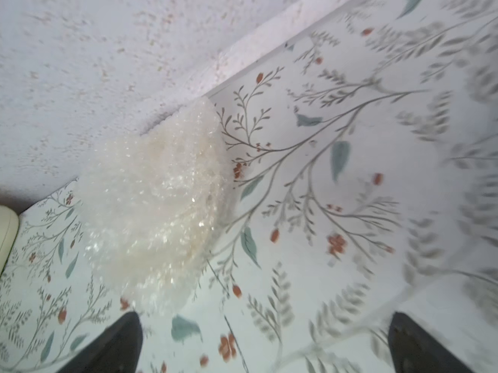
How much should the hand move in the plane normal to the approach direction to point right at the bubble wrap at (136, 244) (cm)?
left by 10.8 centimetres, down by 4.6 centimetres
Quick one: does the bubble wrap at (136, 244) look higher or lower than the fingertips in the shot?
higher
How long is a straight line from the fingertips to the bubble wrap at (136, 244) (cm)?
15.5 centimetres
